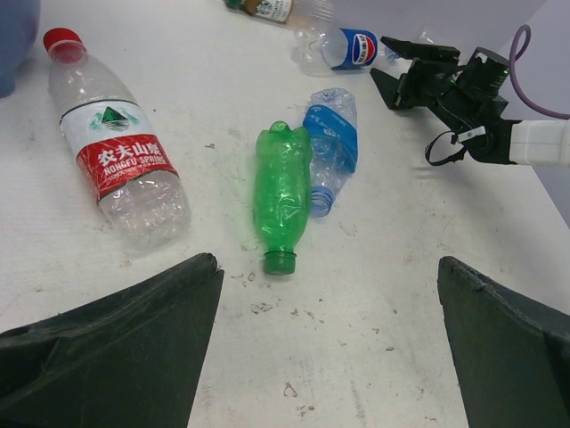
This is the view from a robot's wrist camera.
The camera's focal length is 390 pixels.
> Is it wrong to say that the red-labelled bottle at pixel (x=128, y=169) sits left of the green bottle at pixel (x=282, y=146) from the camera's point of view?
no
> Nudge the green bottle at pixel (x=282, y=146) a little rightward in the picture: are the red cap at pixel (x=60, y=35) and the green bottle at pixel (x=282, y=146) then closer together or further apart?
further apart
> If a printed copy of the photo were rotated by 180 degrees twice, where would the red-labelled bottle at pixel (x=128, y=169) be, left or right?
left
